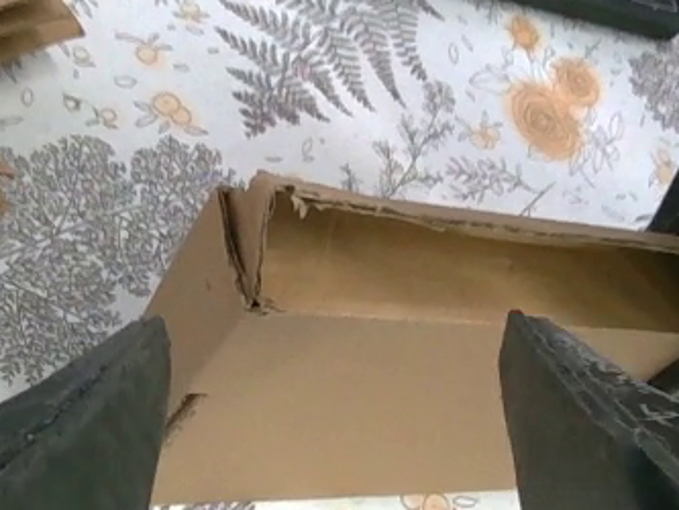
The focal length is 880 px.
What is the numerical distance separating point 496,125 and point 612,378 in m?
0.322

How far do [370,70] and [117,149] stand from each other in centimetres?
13.0

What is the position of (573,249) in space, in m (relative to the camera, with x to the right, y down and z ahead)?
(0.057, -0.001, 0.212)

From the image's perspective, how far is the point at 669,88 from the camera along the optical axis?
1.626 feet

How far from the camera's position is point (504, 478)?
0.319m

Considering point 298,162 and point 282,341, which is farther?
point 298,162

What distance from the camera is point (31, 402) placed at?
0.337ft

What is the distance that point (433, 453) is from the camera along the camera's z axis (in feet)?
0.909

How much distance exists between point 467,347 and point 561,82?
0.288m

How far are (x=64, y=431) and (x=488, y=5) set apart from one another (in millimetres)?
406

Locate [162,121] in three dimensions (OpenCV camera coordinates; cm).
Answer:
(-6.9, -5.2, 34.0)

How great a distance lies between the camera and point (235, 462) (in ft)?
0.828

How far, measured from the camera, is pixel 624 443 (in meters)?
0.089

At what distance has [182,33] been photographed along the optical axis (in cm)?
36.3

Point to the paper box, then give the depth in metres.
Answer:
(439, 319), 0.190 metres

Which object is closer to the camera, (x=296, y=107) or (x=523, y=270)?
(x=523, y=270)

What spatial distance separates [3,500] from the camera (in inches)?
3.19

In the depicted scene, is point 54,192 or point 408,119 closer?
point 54,192
